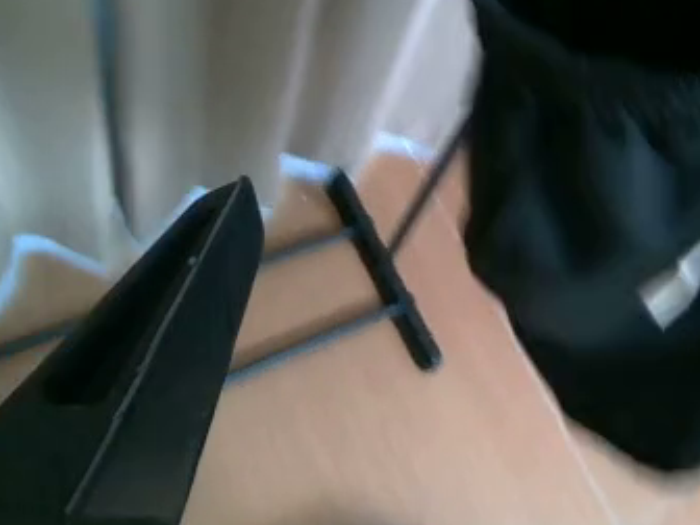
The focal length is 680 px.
Is the surface at column 405, row 459 farther from the camera than the surface at column 71, row 53?
(A) No (B) Yes
Answer: B
Is the surface at column 340, row 140 farther from the camera than the surface at column 71, row 61?
(A) No (B) Yes
Answer: B
Depth estimate for the surface at column 82, row 261, please.
(A) 222.6cm (B) 113.8cm
Answer: B
